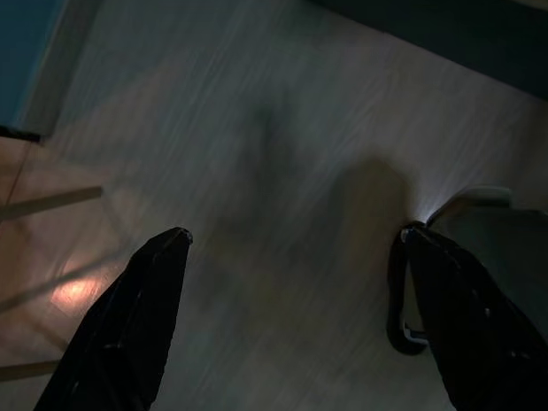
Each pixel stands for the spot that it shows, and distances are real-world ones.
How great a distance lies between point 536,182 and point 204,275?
0.500 m

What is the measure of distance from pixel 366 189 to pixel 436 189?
94 mm

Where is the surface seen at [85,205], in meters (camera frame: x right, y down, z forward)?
(-0.361, 0.001, 0.689)

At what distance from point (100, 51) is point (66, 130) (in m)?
0.165

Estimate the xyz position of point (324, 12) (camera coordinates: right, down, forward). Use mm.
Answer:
(76, -289, 535)

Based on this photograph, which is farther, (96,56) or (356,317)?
(96,56)

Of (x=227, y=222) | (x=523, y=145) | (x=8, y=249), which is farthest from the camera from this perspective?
(x=8, y=249)

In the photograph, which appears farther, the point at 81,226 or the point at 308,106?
the point at 81,226

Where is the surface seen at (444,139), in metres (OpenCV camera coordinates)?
(0.233, -0.090, 0.489)

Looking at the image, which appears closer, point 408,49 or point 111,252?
point 408,49

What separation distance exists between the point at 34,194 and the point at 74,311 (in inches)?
9.96

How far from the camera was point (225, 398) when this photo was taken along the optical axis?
0.610 meters

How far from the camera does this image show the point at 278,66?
1.821 ft

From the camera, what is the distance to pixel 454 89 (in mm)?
484

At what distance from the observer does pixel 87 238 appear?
2.265ft

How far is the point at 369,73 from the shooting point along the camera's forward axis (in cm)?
51.5

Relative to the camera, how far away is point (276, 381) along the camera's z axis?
0.580m

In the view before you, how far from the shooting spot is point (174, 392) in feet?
2.092

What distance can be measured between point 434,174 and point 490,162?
0.070 m

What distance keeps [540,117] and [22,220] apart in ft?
3.061

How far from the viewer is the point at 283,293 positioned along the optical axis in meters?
0.567

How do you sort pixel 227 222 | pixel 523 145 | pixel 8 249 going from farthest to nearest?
pixel 8 249, pixel 227 222, pixel 523 145

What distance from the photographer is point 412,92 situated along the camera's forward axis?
0.499m
